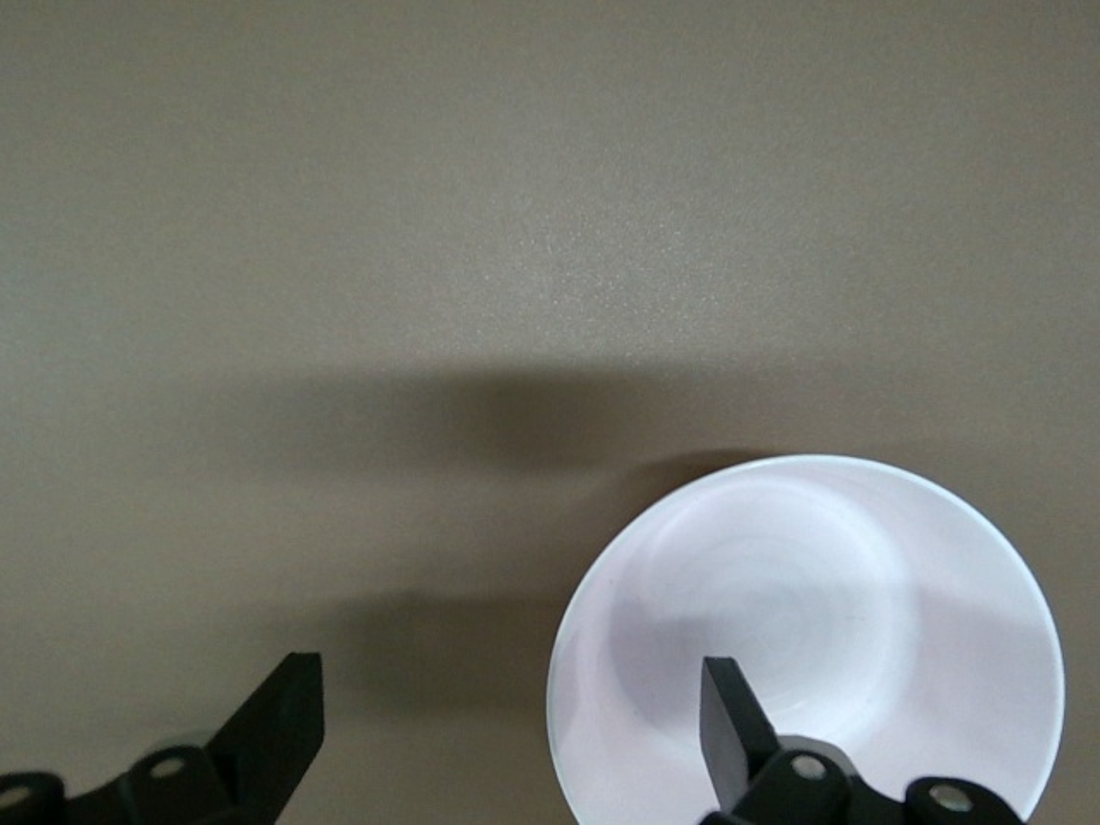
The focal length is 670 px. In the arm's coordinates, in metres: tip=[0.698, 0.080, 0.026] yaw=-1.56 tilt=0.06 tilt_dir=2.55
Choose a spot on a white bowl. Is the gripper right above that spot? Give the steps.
White bowl: at (884, 623)
Going straight down, the gripper lands at: (526, 604)
Error right in the image: about 0.108 m
Error up in the image: about -0.005 m
Image right, in the arm's axes = (cos(yaw), sin(yaw)) = (cos(-1.56), sin(-1.56)) = (0.011, -1.000)
Image up, in the arm's axes = (-sin(yaw), cos(yaw)) = (1.000, 0.011)
Move = error right * image right + error up * image up = 0.108 * (0.011, -1.000) + (-0.005) * (1.000, 0.011) = (-0.004, -0.108) m
Target = tip + move = (0.698, 0.080) + (-0.004, -0.108) = (0.694, -0.028) m
Distance to move = sqrt((-0.004)^2 + (-0.108)^2) = 0.108 m
Lined up (within 0.02 m)? 0.108 >= 0.02, so no
